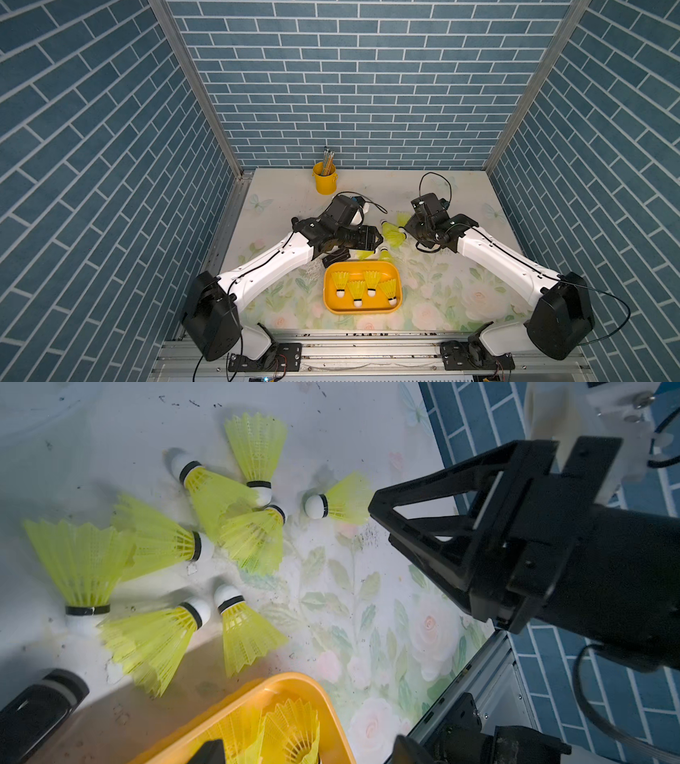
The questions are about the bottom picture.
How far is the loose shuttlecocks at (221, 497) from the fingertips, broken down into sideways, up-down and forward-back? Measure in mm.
79 mm left; 45 mm up; 197 mm forward
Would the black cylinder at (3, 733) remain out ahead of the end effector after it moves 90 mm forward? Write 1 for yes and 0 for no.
0
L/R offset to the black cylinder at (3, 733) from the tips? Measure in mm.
174 mm left
